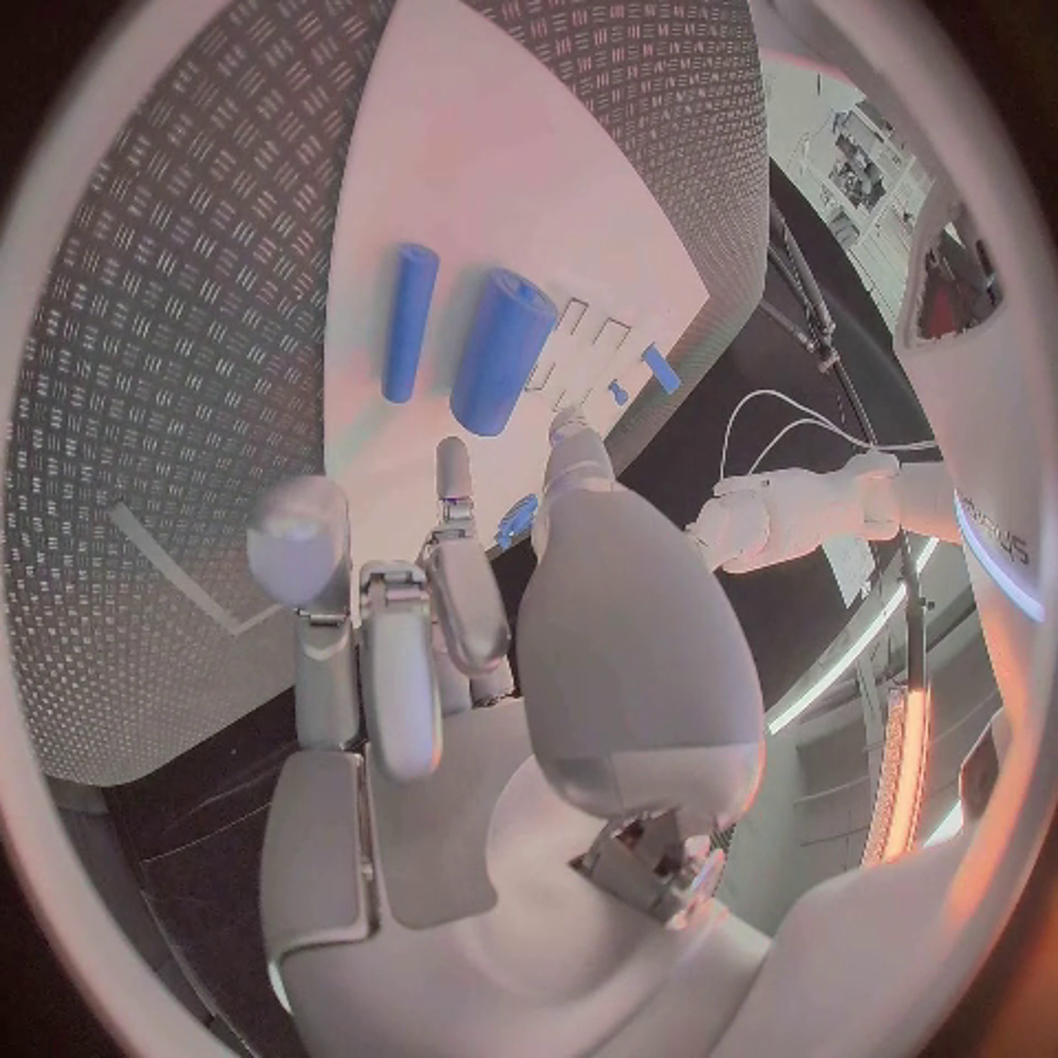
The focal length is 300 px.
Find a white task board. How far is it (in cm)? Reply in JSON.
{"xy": [571, 199], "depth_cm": 10.3}
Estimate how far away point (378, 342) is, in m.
0.103
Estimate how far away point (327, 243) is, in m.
0.067
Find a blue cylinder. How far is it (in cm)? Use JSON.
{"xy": [516, 318], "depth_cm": 10.4}
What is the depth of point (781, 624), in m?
0.818
